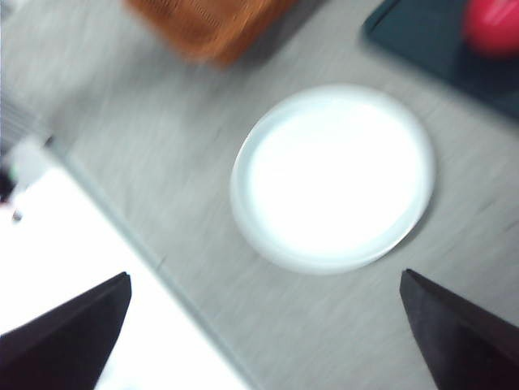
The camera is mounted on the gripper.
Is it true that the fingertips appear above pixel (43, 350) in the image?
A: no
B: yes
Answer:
B
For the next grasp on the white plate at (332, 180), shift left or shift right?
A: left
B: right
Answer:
B
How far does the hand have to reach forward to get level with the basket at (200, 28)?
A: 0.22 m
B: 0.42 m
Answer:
B
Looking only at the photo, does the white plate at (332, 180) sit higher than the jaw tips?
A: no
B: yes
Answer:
B
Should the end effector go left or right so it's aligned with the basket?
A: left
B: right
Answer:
A
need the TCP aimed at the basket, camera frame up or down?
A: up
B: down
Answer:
A
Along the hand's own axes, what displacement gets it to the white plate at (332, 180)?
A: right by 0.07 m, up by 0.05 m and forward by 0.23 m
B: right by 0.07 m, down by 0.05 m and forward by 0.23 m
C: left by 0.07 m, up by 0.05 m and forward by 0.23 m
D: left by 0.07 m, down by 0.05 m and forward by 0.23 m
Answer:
B
